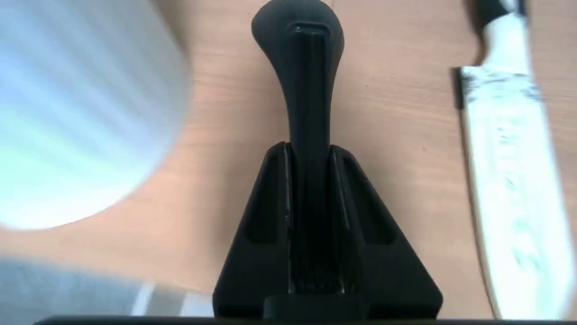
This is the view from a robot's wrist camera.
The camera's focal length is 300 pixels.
1. distance from camera to the knife @ <505, 181>? Roughly is fine.
About 6in
2. Is the distance from the camera to point <542, 311> smaller than the distance from the camera to point <474, 53>? Reply YES or NO.
YES
3. Is it more than 10in from the camera to point <571, 208>? Reply YES or NO.
NO
4. Point <425, 106> closer than 20in to the lens? Reply YES or NO.
YES
5. Checking: how far is point <241, 101> from my camera right now? Roughly is fine.
About 8in
6. Depth of point <74, 249> from the viewer? Roughly is fine.
About 7in
